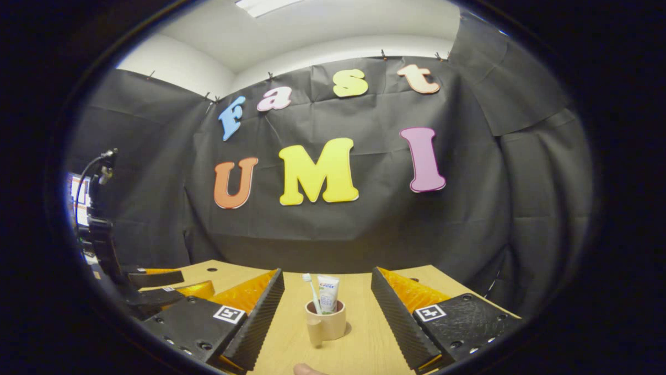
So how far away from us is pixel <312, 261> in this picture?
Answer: 69.2 centimetres
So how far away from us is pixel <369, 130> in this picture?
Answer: 75.0 centimetres
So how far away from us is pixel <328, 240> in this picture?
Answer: 68.1 centimetres
